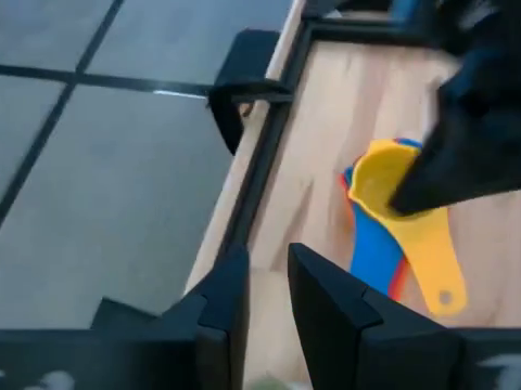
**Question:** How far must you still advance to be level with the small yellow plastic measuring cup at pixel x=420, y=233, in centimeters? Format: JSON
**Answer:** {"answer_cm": 15.3}

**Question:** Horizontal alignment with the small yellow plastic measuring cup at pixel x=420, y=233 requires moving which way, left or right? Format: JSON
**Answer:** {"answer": "right"}

